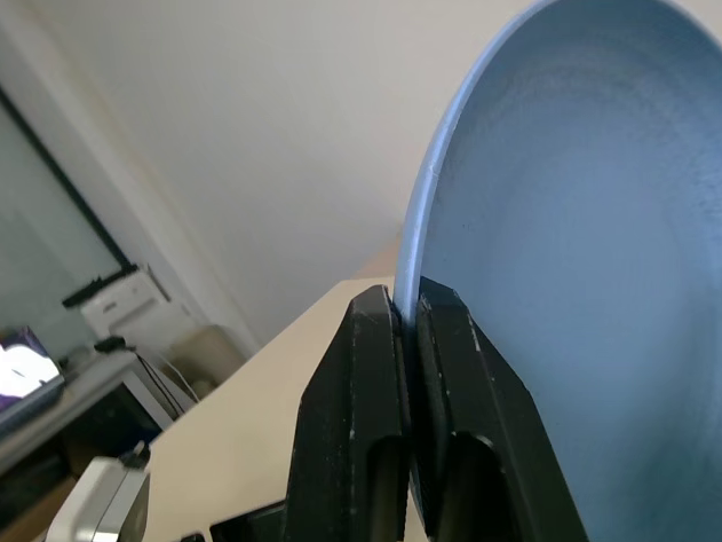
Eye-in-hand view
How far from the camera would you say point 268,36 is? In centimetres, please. Approx. 83.4 centimetres
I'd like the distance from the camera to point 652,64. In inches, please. Approx. 5.8 inches
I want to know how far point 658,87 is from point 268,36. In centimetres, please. Approx. 82.4 centimetres
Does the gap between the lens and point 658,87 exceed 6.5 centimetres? Yep
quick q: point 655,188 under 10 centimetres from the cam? Nope
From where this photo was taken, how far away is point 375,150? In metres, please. Approx. 0.832 metres
